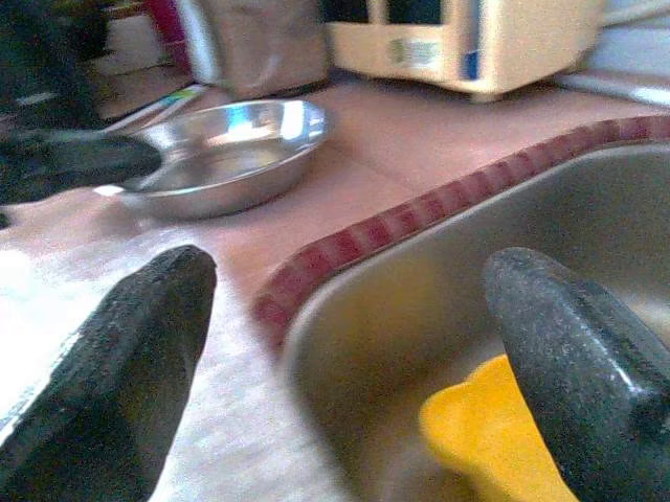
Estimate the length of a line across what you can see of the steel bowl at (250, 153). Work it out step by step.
Real size ≈ 12.5 cm
Edges: (126, 180), (325, 138)
Size in the image = √((325 − 126)² + (180 − 138)²) = 203 px
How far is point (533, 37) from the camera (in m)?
0.295
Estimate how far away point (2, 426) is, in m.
0.050
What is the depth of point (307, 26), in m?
0.418
